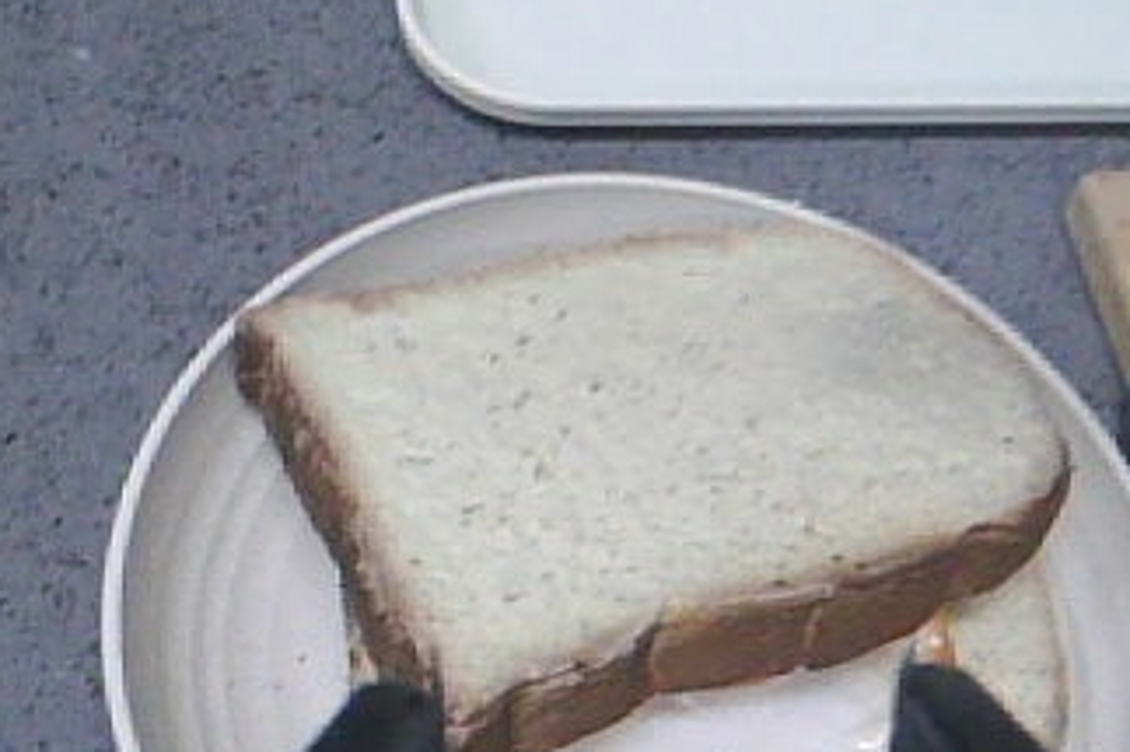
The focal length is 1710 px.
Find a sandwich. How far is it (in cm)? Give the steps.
Position in the image: (648, 494)
Edges: (352, 622), (1059, 504)
Span in the image = √((1059 - 352)² + (622 - 504)²) = 717 px
True span ≈ 12.8 cm
Depth = focal length · true span / span in the image = 1710 · 12.8 / 717 = 30.5 cm
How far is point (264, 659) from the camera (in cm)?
31.3
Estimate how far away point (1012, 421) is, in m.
0.327
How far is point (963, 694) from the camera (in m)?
0.112
